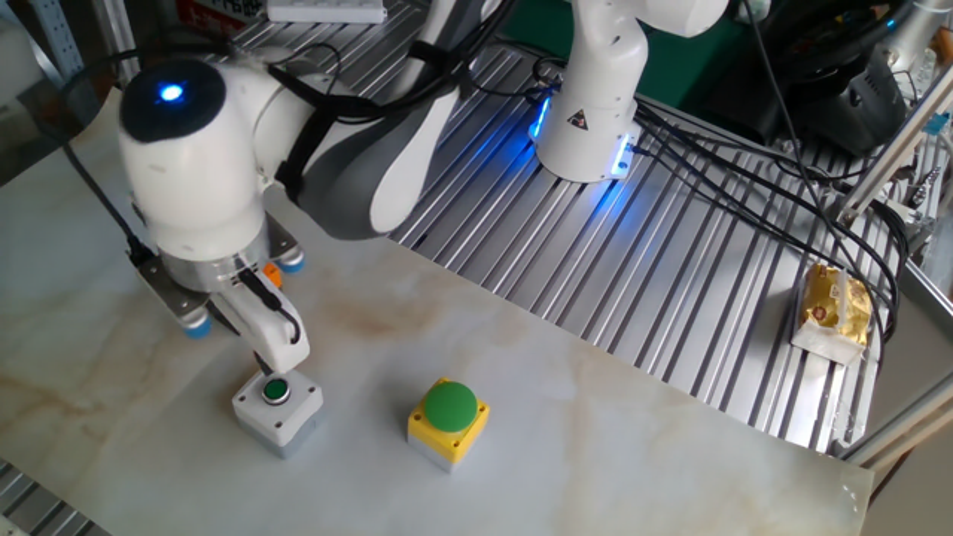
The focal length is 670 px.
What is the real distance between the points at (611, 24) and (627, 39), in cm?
3.2
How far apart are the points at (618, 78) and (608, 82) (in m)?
0.016
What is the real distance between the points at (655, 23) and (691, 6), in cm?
5.7
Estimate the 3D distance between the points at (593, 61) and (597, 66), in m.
0.009
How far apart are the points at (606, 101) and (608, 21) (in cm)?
11.7
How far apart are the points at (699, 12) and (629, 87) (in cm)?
17.8
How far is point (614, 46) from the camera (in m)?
0.951
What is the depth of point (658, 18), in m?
0.865
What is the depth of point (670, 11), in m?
0.845
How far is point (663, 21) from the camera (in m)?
0.866
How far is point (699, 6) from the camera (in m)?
0.830
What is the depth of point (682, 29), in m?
0.860
